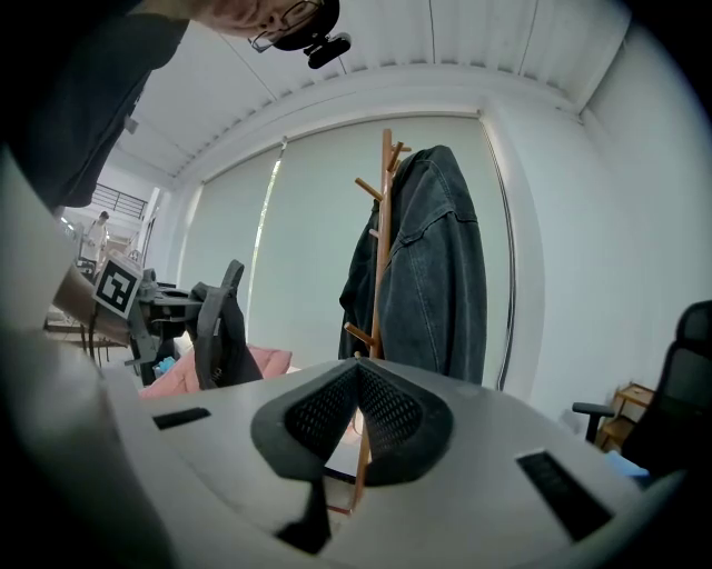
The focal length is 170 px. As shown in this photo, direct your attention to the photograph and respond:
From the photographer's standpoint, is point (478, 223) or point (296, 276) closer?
point (478, 223)

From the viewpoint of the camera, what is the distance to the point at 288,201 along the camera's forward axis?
1.245 metres

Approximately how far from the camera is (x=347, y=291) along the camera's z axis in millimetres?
588

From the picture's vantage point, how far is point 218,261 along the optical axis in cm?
143.9

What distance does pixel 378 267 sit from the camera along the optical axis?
429 millimetres

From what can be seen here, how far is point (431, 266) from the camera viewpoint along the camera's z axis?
203mm

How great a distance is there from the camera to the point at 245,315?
1.237 meters

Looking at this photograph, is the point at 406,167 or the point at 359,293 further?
the point at 359,293

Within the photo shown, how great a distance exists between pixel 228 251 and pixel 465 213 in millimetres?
1866

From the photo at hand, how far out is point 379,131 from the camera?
1.089 meters

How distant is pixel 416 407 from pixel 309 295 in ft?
3.531

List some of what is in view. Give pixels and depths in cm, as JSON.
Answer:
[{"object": "stand", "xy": [383, 221], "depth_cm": 44.2}]

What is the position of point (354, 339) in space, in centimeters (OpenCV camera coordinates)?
(-1.4, 22.4, 60.5)

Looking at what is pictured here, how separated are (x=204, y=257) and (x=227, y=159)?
1336 millimetres

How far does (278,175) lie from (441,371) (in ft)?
5.925

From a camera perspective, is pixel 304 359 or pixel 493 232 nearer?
pixel 493 232

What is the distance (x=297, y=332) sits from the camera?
3.528ft

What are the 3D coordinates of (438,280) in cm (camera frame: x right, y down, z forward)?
(9.8, 0.1, 19.4)
